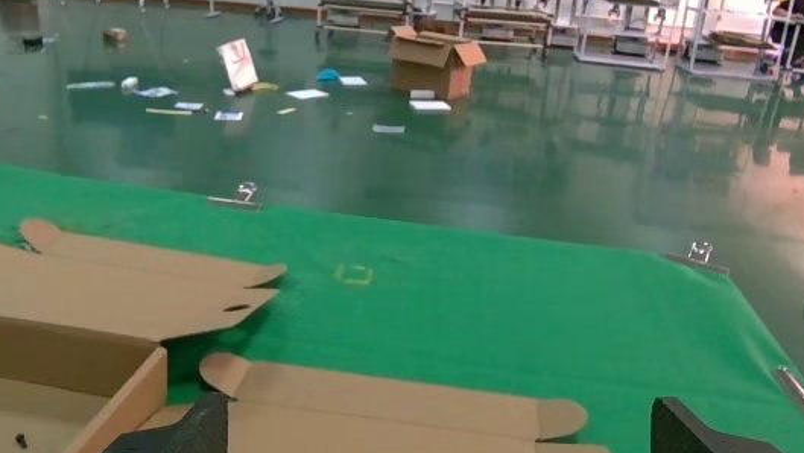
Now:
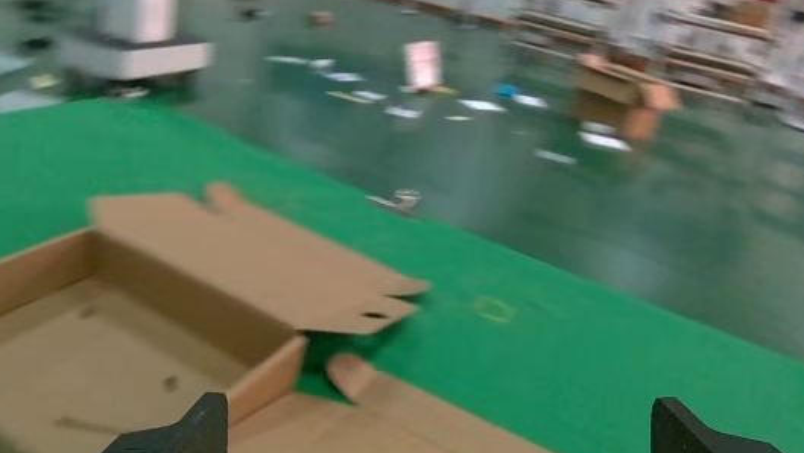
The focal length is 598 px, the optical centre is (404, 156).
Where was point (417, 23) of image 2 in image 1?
[223, 24]
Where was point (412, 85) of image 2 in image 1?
[232, 87]
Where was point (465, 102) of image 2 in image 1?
[290, 94]
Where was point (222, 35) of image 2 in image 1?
[5, 71]
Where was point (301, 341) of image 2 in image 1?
[162, 352]
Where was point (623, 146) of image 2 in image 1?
[447, 106]
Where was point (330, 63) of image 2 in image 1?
[139, 80]
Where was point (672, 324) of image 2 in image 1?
[517, 245]
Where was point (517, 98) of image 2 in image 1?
[338, 80]
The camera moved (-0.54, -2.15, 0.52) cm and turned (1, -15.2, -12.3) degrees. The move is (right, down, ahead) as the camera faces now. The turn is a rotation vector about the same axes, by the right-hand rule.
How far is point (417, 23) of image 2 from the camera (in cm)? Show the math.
In image 1: (223, 24)
Lens distortion: small
Without the rotation = (223, 24) rotated by (-1, 15.2, 12.3) degrees = (416, 22)
Parallax in x = 416 - 417 = -1 px, too small to triangulate
Depth by eye ≈ 635.8 cm
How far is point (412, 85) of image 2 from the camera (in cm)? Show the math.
In image 1: (232, 87)
Lens distortion: small
Without the rotation = (232, 87) rotated by (-1, 15.2, 12.3) degrees = (411, 83)
Parallax in y = 83 - 85 = -2 px, too small to triangulate
Depth by eye ≈ 452.4 cm
